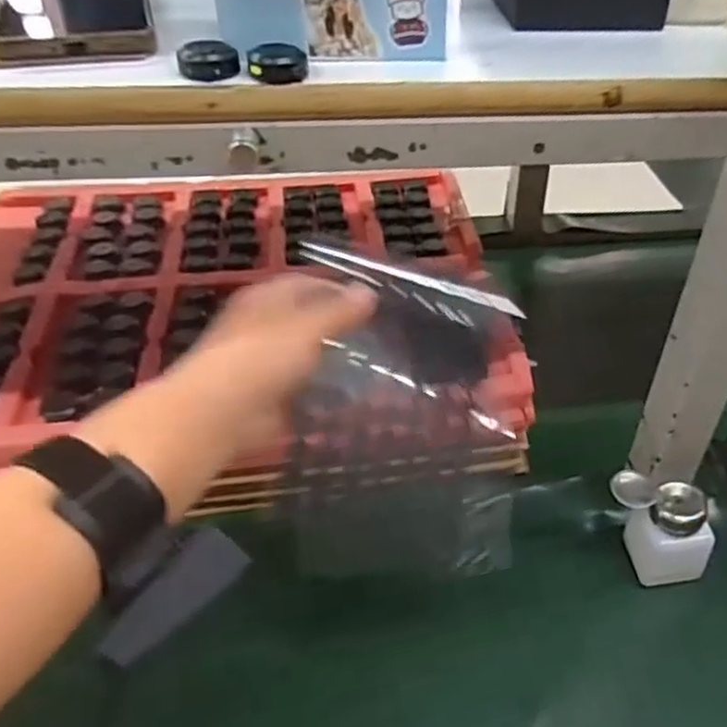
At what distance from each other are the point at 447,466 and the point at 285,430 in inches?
3.96

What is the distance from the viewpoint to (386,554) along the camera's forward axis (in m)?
0.570

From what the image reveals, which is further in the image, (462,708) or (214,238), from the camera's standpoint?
(214,238)

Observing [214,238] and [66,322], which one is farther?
[214,238]

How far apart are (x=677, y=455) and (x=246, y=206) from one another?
51.5 centimetres

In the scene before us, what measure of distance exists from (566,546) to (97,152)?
0.433 m

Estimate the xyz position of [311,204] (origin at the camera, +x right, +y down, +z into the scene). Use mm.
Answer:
(-53, -172, 791)

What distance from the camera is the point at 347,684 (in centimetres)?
53.2

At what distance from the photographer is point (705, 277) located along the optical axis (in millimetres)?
435

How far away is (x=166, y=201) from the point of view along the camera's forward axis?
0.800 metres

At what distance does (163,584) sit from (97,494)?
5.0 centimetres

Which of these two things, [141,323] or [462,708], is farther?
[141,323]

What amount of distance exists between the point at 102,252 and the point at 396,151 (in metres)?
0.428

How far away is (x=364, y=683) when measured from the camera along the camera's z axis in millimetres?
535

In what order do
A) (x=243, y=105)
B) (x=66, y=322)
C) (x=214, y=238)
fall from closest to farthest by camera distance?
(x=243, y=105), (x=66, y=322), (x=214, y=238)

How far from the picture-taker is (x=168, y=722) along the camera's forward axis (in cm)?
48.1

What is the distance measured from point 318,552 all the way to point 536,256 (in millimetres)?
522

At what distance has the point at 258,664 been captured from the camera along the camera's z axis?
52.1 centimetres

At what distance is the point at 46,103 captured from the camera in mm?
378

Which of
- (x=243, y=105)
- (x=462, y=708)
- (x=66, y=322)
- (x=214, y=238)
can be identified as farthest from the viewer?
(x=214, y=238)

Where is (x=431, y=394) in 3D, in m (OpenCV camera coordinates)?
(0.043, 0.019, 0.431)

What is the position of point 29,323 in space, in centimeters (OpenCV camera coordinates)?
(-27.3, -3.3, 64.4)

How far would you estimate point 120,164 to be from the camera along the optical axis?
38.8 centimetres
